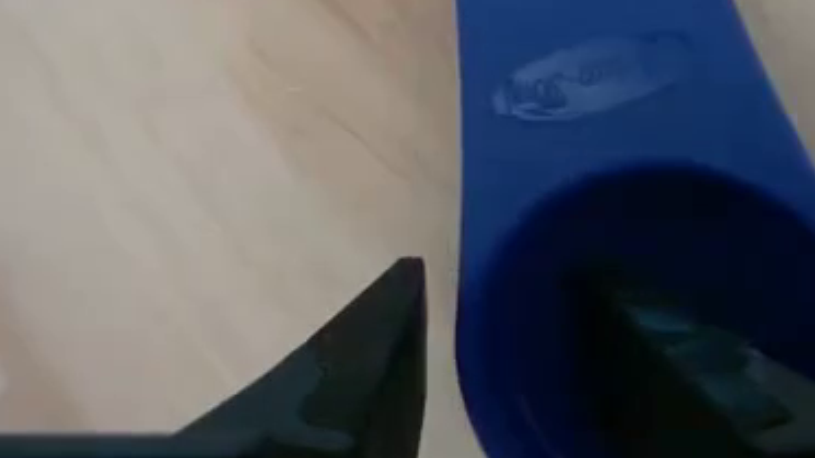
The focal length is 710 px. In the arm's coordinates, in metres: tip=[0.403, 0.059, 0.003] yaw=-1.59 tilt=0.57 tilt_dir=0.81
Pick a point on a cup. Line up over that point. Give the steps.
Cup: pixel (645, 180)
Where the gripper would land: (510, 283)
Error right in the image ≈ 0.021 m
Error up in the image ≈ 0.016 m
Image right, in the arm's axes = (cos(yaw), sin(yaw)) = (cos(-1.59), sin(-1.59)) = (-0.019, -1.000)
Image up, in the arm's axes = (-sin(yaw), cos(yaw)) = (1.000, -0.019)
Move = error right × image right + error up × image up = 0.021 × (-0.019, -1.000) + 0.016 × (1.000, -0.019) = (0.016, -0.021) m
Goal = tip + move = (0.403, 0.059) + (0.016, -0.021) = (0.419, 0.038) m
Distance to move = √(0.016² + (-0.021)²) = 0.026 m
Lined up already (within 0.02 m)? 0.026 ≥ 0.02, so no
